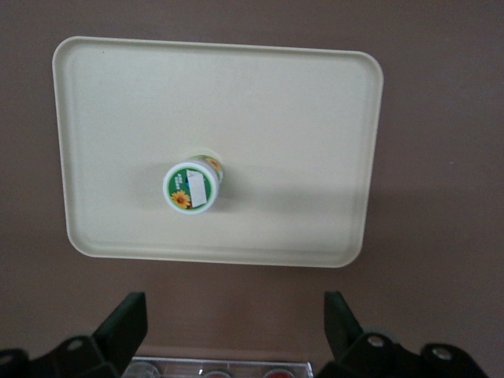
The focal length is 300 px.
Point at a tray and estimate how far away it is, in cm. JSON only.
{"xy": [299, 142], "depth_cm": 37.5}
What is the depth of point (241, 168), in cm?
38.1
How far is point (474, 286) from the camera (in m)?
0.423
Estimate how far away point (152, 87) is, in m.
0.358
